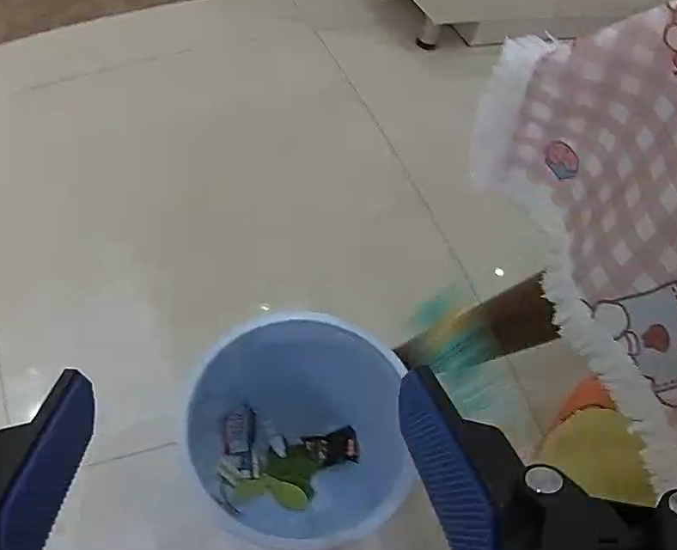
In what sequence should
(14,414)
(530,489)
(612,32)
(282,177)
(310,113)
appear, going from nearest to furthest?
(530,489) → (612,32) → (14,414) → (282,177) → (310,113)

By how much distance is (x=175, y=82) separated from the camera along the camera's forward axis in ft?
3.285

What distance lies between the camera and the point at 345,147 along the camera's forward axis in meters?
1.005

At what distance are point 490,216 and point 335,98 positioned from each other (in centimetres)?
39.7

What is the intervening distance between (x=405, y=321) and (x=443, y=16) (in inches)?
30.38

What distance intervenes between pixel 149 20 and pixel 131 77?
0.698ft

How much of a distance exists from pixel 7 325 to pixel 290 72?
759 mm

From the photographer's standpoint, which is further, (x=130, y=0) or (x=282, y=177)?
(x=130, y=0)

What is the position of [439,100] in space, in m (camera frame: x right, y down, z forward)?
(0.234, -0.381, 1.126)

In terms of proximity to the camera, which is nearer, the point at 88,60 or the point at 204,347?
the point at 204,347

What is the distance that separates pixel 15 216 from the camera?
79.1 cm

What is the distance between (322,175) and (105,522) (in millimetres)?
686

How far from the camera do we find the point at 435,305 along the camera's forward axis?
0.886 meters

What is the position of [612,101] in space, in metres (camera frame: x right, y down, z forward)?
(0.167, -0.097, 0.274)

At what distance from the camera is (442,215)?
97.6cm

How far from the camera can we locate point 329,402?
673mm

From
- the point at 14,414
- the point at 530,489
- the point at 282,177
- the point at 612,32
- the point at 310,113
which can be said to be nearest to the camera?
the point at 530,489

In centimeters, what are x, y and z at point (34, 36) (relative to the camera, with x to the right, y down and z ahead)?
(-69.8, -56.3, 100.4)

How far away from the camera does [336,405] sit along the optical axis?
2.197 feet

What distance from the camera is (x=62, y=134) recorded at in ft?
2.913

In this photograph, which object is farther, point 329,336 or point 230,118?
point 230,118

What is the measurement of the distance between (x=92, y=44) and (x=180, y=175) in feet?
1.475

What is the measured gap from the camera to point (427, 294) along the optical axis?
89.4 cm
